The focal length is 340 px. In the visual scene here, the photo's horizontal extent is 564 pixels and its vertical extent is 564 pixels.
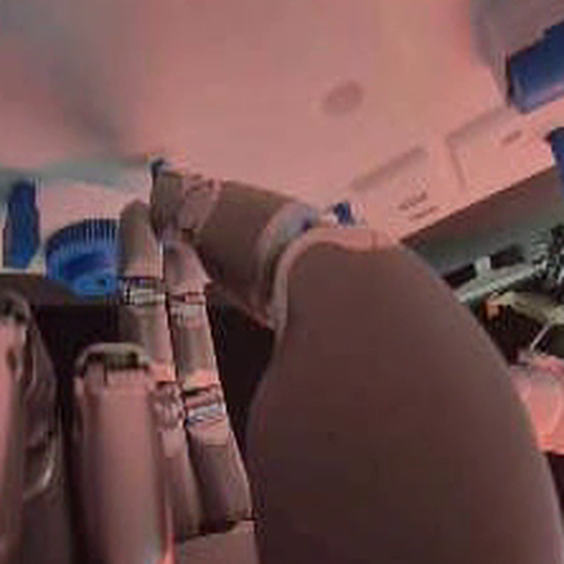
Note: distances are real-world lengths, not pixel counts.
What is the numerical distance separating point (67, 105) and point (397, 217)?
0.256 meters

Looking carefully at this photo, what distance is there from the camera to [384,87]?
14.5cm

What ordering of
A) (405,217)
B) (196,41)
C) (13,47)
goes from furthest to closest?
1. (405,217)
2. (196,41)
3. (13,47)

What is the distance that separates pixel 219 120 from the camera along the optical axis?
0.447 ft

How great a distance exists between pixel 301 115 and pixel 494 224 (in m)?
0.411

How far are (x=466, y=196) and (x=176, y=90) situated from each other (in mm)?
274

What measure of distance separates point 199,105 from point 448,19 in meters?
0.102

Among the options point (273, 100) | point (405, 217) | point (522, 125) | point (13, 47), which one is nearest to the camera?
point (13, 47)

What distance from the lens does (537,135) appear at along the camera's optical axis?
0.653ft

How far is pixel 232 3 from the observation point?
9.3 cm

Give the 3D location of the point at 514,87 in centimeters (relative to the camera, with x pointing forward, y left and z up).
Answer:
(11.6, -9.5, 6.6)

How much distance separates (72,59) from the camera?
0.087 m

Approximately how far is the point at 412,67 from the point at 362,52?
2.9 cm

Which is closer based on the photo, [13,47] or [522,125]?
[13,47]

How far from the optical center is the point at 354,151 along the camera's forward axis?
7.31 inches

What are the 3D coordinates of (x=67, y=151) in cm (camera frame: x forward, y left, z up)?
(11.7, 8.4, 4.4)

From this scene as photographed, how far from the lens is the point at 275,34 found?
10.7 centimetres

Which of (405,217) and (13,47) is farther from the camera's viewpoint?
(405,217)

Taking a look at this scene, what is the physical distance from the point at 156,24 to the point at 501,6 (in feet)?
0.415

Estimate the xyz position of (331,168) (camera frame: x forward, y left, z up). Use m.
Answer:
(0.196, -0.029, 0.053)

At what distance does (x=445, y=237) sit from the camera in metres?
0.429

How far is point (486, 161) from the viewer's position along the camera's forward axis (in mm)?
224

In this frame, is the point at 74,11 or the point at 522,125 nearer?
the point at 74,11
